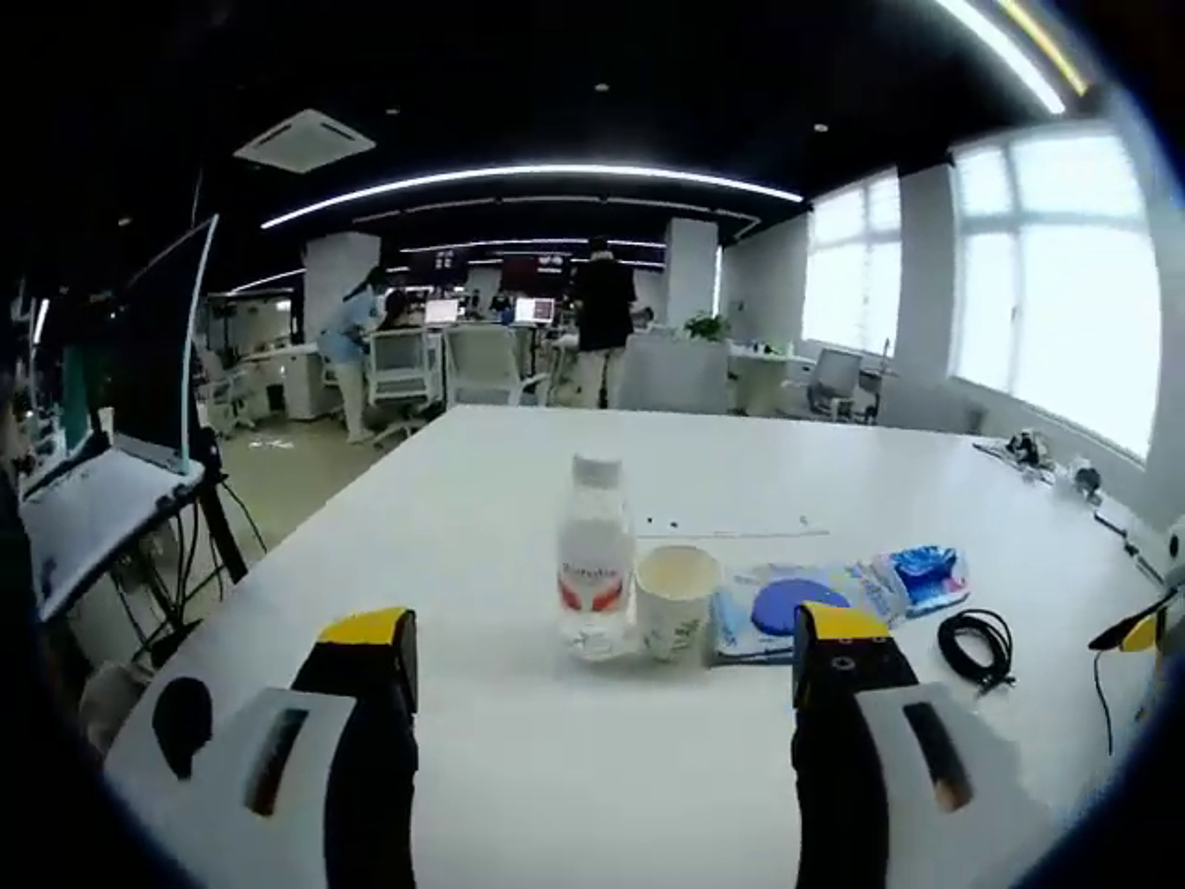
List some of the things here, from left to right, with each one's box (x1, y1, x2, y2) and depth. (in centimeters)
1. gray office chair: [367, 328, 443, 446]; 256.1 cm
2. computer monitor: [424, 298, 459, 326]; 320.9 cm
3. gray office chair: [444, 324, 550, 407]; 225.7 cm
4. computer monitor: [515, 298, 555, 324]; 333.3 cm
5. clear plastic bottle: [557, 456, 635, 661]; 24.3 cm
6. gray office chair: [618, 333, 730, 415]; 165.0 cm
7. white paper cup: [635, 546, 720, 661]; 28.2 cm
8. green potted plant: [685, 313, 730, 341]; 355.8 cm
9. blue wet wipes pack: [711, 563, 907, 663]; 32.2 cm
10. gray office chair: [781, 348, 861, 422]; 269.2 cm

